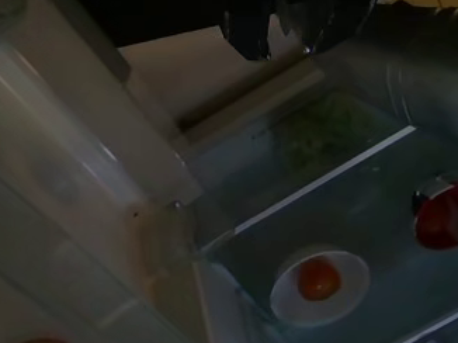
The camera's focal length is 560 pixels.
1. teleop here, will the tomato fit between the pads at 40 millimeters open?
nope
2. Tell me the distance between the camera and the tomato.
774 millimeters
